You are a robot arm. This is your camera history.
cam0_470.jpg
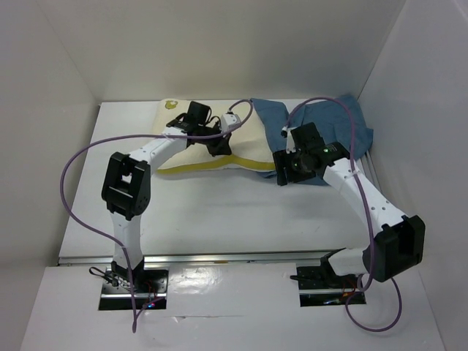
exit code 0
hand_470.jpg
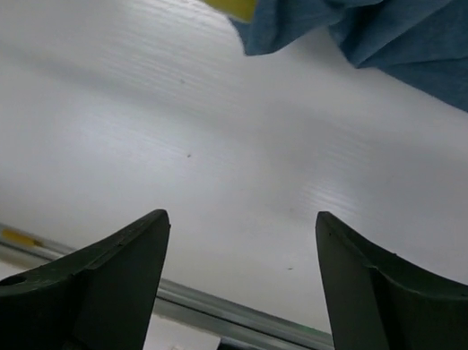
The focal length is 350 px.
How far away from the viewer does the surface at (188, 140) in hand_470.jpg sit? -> Roughly 299 millimeters.
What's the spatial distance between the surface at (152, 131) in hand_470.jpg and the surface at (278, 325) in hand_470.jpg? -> Roughly 228 millimeters.
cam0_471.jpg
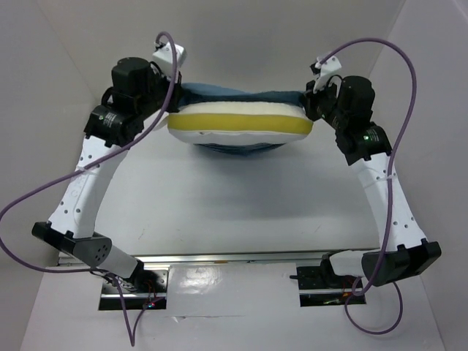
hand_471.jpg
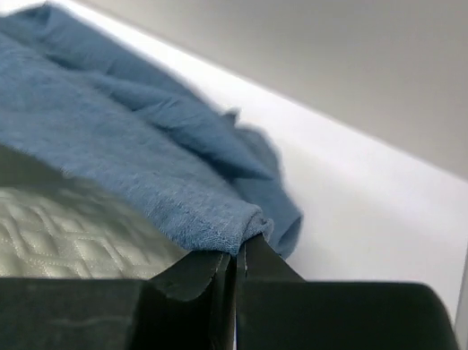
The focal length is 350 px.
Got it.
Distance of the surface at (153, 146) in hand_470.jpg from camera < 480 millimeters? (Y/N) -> Y.
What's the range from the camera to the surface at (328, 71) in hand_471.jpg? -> Roughly 547 millimeters.
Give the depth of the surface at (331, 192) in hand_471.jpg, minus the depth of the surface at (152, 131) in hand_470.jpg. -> 282 millimeters.
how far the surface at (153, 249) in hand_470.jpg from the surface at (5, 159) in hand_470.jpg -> Roughly 278 millimeters.
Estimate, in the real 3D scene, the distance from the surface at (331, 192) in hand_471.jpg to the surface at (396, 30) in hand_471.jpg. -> Roughly 266 millimeters.
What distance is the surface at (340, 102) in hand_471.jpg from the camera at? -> Roughly 593 millimeters.
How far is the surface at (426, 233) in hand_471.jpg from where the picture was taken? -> Roughly 563 millimeters.
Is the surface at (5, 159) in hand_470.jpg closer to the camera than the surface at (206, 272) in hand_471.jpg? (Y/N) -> N.
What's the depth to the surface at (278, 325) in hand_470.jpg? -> Roughly 357 millimeters.
